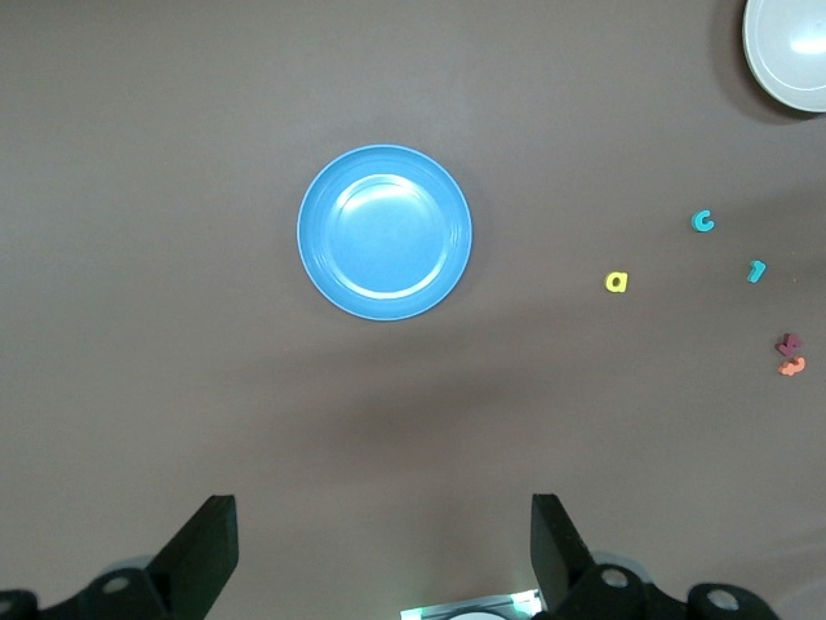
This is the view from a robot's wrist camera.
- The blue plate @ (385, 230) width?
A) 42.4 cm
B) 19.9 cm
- B
